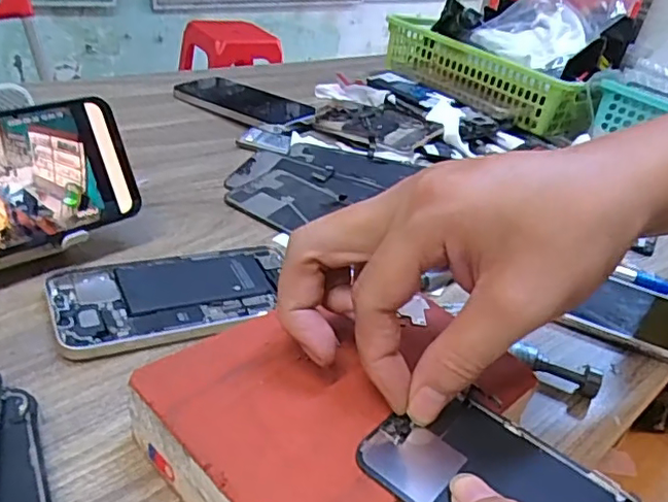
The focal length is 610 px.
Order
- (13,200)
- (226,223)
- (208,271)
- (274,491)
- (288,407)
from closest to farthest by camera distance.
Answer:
1. (274,491)
2. (288,407)
3. (13,200)
4. (208,271)
5. (226,223)

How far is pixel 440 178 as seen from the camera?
0.759 feet

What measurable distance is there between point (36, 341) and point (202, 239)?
5.34 inches

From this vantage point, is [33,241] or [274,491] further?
[33,241]

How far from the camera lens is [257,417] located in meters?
0.25

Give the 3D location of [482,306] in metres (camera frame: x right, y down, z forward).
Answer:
(0.057, 0.022, 0.231)

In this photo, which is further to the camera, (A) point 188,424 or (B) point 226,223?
(B) point 226,223

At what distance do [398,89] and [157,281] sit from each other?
406 millimetres

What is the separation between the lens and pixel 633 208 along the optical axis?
0.23 metres

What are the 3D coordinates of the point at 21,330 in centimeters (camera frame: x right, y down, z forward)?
(-16.5, 4.2, 32.7)

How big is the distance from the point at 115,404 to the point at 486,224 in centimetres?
19.5

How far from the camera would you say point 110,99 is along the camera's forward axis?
607mm

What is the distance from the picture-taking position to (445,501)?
0.744ft

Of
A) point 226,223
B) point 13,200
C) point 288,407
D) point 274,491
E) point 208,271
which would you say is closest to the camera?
point 274,491

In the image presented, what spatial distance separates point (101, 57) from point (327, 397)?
234.6 cm

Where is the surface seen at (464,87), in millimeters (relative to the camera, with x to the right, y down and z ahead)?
(162, -202, 744)

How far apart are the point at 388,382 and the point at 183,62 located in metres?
2.18

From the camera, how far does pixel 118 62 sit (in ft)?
7.76

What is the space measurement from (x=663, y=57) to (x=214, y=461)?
69.2 cm

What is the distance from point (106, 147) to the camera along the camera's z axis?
38.3 cm

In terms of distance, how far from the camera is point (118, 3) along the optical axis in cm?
224.4

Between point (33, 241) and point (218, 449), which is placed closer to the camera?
point (218, 449)

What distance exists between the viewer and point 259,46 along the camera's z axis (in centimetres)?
214.3
